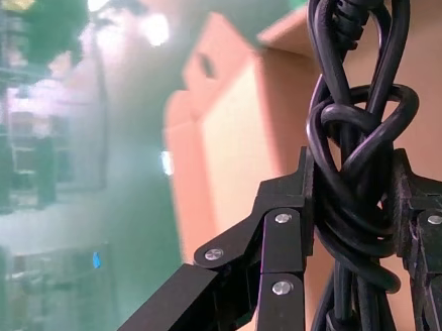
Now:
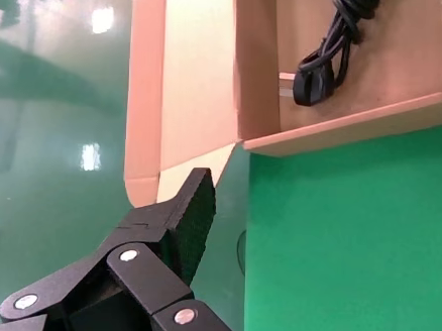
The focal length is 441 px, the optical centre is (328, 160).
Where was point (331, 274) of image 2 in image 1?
out of view
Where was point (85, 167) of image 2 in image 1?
hidden
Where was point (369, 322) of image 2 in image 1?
out of view
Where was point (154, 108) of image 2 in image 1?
hidden
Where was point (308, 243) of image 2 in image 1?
out of view
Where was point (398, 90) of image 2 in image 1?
out of view
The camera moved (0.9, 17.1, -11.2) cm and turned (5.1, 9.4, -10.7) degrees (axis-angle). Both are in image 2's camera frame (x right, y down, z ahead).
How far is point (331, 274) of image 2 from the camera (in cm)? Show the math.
Same point in image 1: out of view, so can't triangulate
Depth by eye ~ 36.1 cm
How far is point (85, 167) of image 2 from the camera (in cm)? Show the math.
Same point in image 1: hidden, so can't triangulate
Depth by eye ~ 56.0 cm
